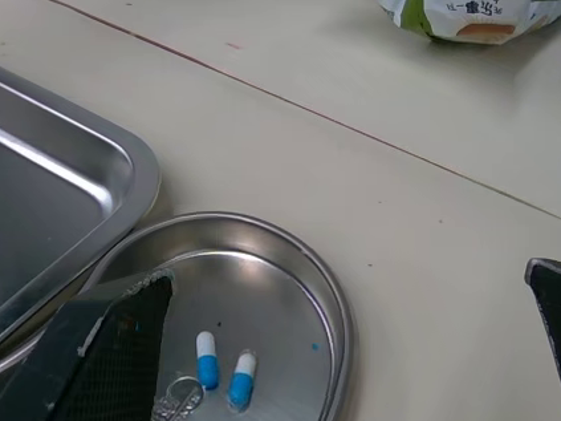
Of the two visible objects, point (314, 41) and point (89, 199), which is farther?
point (314, 41)

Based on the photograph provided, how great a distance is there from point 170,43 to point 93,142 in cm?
12.9

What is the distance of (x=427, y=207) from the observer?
0.26 m

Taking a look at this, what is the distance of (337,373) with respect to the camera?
17.9cm

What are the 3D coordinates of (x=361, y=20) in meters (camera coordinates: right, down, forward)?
(0.061, -0.142, 0.394)

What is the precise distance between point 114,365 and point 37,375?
0.01 metres

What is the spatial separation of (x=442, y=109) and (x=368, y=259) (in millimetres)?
134

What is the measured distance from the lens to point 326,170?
0.912 ft

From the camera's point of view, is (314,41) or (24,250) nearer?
(24,250)

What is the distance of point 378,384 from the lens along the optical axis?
192mm

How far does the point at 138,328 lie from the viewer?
8.2 centimetres

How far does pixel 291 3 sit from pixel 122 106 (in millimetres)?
172

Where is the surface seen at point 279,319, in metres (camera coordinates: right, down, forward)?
(0.000, 0.044, 0.208)

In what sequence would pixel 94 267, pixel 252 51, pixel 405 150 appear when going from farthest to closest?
pixel 252 51 → pixel 405 150 → pixel 94 267

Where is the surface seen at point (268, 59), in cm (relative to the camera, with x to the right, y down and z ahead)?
(-0.8, -10.1, 35.4)

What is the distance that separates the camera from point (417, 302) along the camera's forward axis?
0.22 m

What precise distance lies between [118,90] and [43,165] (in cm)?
7.0

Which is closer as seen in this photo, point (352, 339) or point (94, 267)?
point (352, 339)

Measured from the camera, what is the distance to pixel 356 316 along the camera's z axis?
214mm

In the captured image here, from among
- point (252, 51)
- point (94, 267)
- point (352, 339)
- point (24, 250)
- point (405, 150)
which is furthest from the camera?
point (252, 51)

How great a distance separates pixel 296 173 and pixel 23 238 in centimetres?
13.7

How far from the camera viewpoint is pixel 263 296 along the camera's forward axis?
8.46 inches

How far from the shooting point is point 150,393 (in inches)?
3.35
